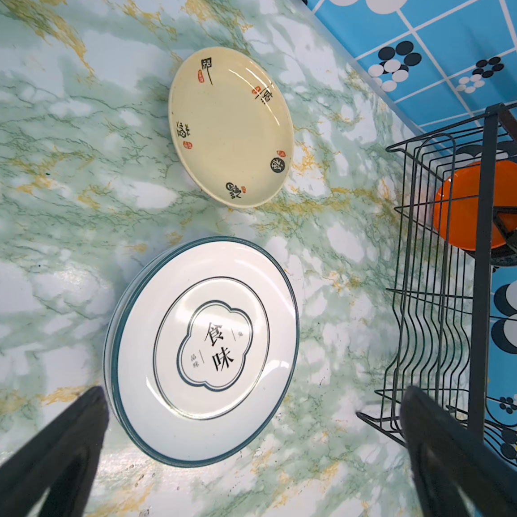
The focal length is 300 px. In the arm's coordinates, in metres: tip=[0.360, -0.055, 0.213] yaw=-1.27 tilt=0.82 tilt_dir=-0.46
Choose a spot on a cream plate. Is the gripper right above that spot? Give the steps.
Cream plate: pixel (229, 124)
Going straight down, the gripper lands at: (121, 323)
Gap right in the picture ≈ 0.112 m
Gap up in the picture ≈ 0.180 m
Picture right, in the arm's axes = (cos(yaw), sin(yaw)) = (cos(-1.27), sin(-1.27)) = (0.296, -0.955)
Picture up, in the arm's axes = (-sin(yaw), cos(yaw)) = (0.955, 0.296)
Move = gap right × picture right + gap up × picture up = 0.112 × (0.296, -0.955) + 0.180 × (0.955, 0.296) = (0.205, -0.054) m
Goal = tip + move = (0.360, -0.055) + (0.205, -0.054) = (0.565, -0.109) m
Length of the move = √(0.205² + (-0.054)²) = 0.212 m
Lined up (within 0.02 m)? 0.212 ≥ 0.02, so no
